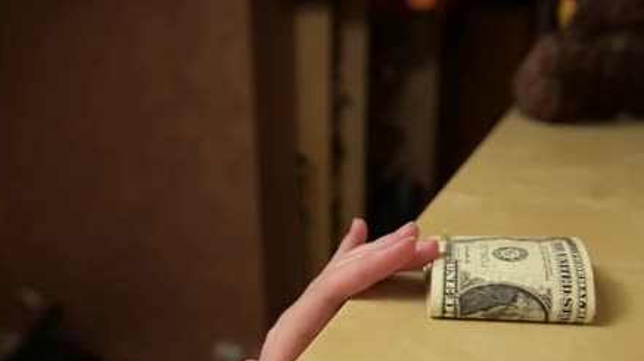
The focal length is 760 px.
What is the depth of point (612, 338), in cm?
29.4
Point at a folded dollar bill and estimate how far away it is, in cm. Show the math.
Position in the image: (512, 279)
Endpoints: (428, 276), (593, 282)
Span in pixels = sqrt((593 - 428)^2 + (282 - 276)^2) = 165 px
Real span ≈ 6.6 cm
Depth = focal length * real span / span in pixels = 760 * 6.6 / 165 = 30.4 cm
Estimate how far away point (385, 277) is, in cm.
33.3
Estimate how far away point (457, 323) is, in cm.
30.4
